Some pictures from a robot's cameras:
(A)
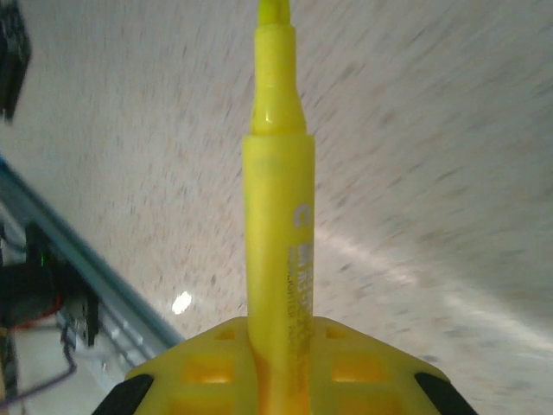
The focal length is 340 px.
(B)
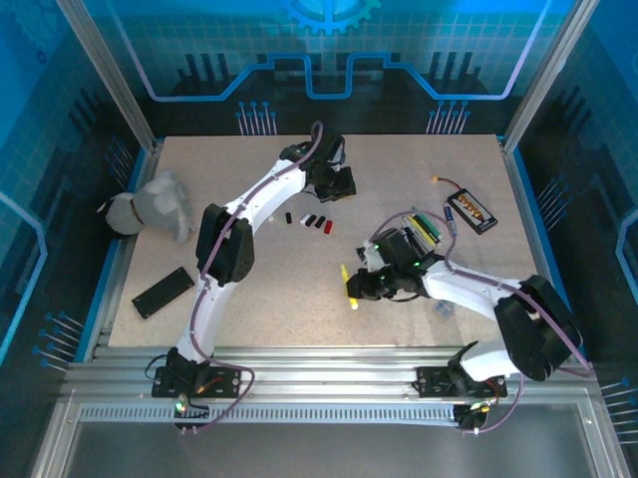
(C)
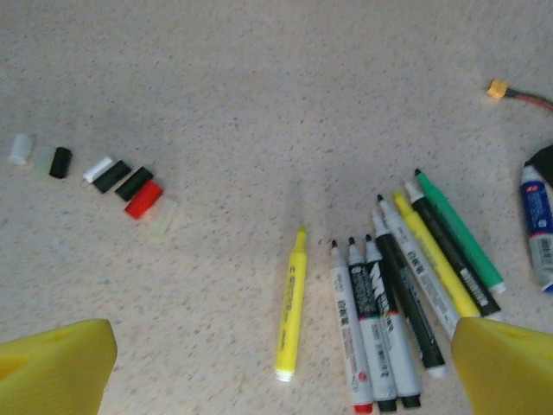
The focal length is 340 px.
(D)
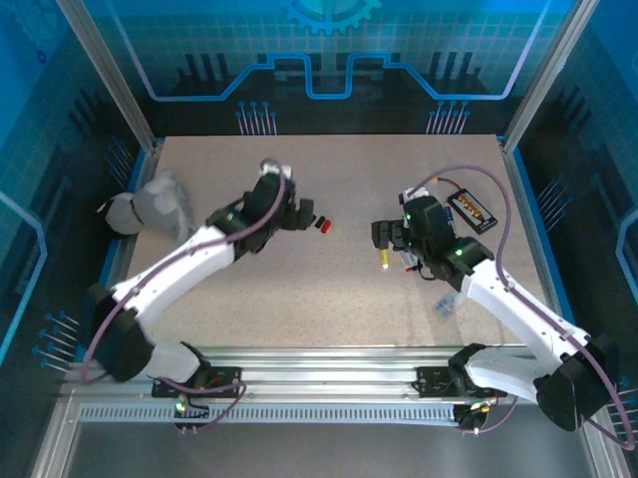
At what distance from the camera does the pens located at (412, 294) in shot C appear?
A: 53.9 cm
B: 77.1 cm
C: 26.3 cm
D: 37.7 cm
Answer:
C
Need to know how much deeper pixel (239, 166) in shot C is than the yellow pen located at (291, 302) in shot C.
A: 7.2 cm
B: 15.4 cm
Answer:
A
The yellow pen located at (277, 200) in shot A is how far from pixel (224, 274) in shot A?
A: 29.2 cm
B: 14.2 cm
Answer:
B
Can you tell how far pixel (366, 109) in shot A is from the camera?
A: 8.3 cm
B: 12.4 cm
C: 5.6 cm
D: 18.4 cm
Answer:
B
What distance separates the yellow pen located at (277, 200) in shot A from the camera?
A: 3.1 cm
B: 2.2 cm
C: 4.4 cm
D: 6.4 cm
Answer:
D
